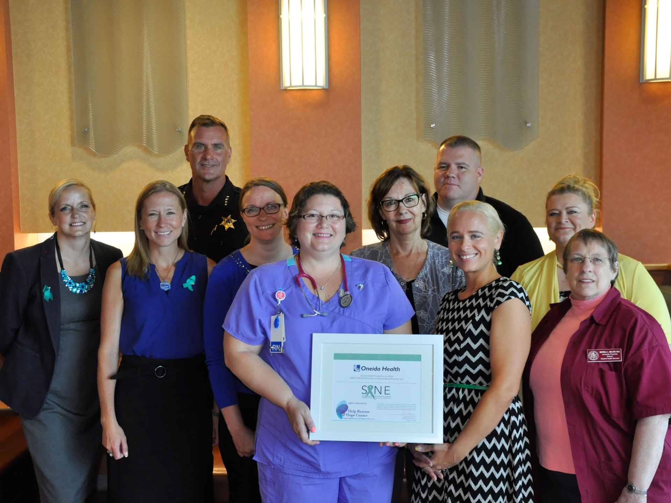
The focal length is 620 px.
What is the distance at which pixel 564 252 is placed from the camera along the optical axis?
6.64 ft

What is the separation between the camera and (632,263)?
221cm

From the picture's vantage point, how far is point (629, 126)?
4.73 meters

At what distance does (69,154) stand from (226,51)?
1564 mm

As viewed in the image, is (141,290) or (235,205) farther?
(235,205)

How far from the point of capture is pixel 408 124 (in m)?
4.97

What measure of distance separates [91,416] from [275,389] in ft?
4.49

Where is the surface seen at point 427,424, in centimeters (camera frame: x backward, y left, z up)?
(-177, -27, -50)

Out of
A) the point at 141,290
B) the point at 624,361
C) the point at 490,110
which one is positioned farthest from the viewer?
the point at 490,110

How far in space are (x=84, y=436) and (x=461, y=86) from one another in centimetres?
368

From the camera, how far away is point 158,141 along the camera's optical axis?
5.01 metres

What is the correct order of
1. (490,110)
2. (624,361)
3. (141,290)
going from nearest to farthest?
(624,361) → (141,290) → (490,110)

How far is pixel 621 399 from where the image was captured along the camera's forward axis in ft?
6.08

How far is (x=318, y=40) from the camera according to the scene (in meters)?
4.56

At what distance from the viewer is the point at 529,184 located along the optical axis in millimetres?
4984

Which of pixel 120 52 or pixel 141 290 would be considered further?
pixel 120 52

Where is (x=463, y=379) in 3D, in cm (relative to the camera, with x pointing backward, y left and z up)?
(-190, -40, -40)

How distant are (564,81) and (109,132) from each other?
12.1 feet

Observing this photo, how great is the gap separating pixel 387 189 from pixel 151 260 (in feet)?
3.23

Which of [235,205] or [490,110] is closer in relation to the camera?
[235,205]

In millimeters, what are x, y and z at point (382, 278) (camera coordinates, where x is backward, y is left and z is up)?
(-1919, -146, -84)

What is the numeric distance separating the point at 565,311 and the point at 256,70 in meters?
3.38

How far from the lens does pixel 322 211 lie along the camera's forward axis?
1889mm
